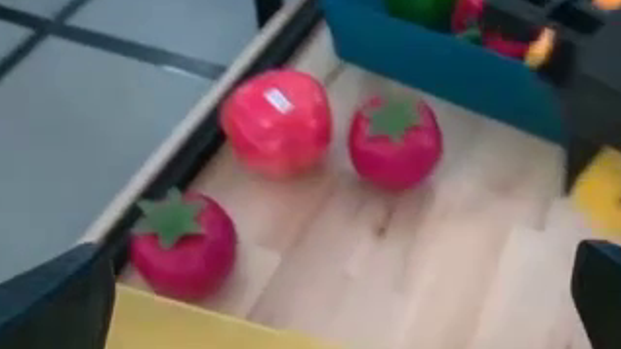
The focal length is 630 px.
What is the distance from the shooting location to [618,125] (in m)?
0.218

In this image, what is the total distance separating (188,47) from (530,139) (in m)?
1.593

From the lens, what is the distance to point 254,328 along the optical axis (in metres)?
0.333

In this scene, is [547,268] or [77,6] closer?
[547,268]

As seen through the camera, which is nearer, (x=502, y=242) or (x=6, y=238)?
(x=502, y=242)

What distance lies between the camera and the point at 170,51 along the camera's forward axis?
6.358 ft

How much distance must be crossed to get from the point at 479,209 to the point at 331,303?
0.424 feet

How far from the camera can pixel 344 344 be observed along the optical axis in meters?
0.393

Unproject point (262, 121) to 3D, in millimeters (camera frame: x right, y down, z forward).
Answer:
(-34, -37, 443)

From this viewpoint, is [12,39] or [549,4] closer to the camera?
[549,4]

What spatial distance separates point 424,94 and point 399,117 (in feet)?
0.388

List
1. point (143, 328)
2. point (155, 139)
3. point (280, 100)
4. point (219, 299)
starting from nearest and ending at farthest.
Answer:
point (143, 328)
point (219, 299)
point (280, 100)
point (155, 139)

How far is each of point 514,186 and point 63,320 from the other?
424 millimetres

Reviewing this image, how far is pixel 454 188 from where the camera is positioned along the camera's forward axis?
1.542ft

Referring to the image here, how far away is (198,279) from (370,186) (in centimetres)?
15.6

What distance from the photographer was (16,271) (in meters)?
1.434

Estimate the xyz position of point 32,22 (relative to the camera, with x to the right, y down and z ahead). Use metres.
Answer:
(-0.943, -0.516, 2.089)

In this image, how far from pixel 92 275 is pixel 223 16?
2.041 metres

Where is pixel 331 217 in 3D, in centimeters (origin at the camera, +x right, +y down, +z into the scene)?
(1.4, 3.1, 45.7)

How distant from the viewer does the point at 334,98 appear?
1.775 ft

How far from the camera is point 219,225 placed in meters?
0.389

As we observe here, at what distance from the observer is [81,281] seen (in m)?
0.091

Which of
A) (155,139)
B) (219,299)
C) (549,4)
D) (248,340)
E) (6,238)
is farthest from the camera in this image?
(155,139)
